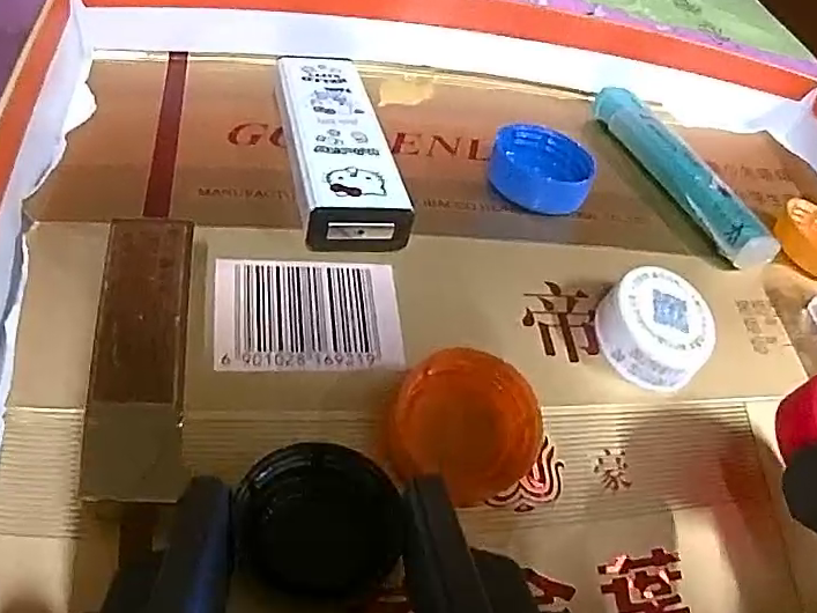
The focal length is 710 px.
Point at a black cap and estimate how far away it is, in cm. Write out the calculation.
Pixel: (321, 532)
Opposite edges: (320, 442), (320, 603)
Size in the image = 603 − 442 = 161 px
Real size ≈ 2.9 cm
Distance = focal length × real size / size in the image = 710 × 2.9 / 161 = 12.8 cm
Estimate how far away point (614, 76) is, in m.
0.236
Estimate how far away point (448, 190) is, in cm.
19.1
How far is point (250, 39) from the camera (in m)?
0.219
